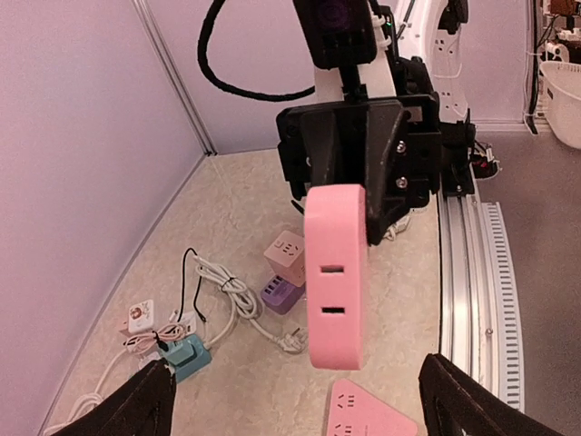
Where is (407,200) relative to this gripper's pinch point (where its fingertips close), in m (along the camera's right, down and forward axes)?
(0.065, -0.061, 0.082)

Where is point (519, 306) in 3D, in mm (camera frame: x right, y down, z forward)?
(354, 136, 398)

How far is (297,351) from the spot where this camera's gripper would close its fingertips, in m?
0.398

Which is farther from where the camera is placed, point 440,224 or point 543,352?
point 440,224

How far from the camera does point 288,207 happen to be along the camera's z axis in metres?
0.728

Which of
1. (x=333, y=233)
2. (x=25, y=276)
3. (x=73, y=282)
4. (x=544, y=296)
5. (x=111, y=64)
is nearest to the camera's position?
(x=333, y=233)

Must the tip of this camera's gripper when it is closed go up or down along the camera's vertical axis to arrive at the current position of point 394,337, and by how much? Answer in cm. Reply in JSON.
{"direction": "down", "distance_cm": 12.7}

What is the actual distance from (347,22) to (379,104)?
0.048 m

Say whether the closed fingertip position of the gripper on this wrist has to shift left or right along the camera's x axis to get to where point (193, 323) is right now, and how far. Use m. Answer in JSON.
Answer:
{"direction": "left", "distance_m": 0.173}

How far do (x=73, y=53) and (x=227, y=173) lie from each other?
54.8 cm

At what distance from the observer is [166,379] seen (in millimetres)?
91

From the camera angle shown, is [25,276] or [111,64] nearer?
[25,276]

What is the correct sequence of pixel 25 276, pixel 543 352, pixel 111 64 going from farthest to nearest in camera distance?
pixel 111 64, pixel 25 276, pixel 543 352

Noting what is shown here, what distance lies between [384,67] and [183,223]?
71.6 centimetres

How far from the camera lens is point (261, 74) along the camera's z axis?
0.860 meters

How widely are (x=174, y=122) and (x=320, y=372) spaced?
84.8cm

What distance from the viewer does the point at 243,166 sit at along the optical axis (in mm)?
916

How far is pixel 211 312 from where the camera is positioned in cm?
57.2

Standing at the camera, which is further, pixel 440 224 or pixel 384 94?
pixel 440 224

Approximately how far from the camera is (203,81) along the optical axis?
3.036 ft

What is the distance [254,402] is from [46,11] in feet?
3.002

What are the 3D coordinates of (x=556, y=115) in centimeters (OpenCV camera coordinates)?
(66.1, -25.7, 58.1)

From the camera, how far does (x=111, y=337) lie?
590mm

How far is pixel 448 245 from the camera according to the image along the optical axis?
526mm

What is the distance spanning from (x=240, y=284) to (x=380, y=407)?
330 mm

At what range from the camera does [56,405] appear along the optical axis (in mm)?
481

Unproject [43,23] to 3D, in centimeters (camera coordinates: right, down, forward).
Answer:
(-56.7, -44.6, 47.8)
